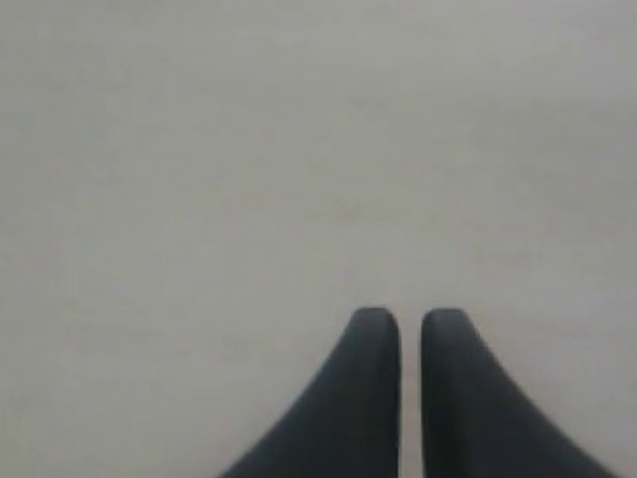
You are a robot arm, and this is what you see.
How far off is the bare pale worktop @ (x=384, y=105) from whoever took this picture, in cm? 50.3cm
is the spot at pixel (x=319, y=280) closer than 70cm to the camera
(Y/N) Y
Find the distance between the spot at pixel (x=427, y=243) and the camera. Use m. 0.403m
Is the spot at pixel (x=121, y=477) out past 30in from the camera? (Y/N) N
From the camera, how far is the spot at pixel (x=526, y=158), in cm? 45.2cm
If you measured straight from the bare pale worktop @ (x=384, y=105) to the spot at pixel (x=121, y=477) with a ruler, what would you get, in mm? 266mm
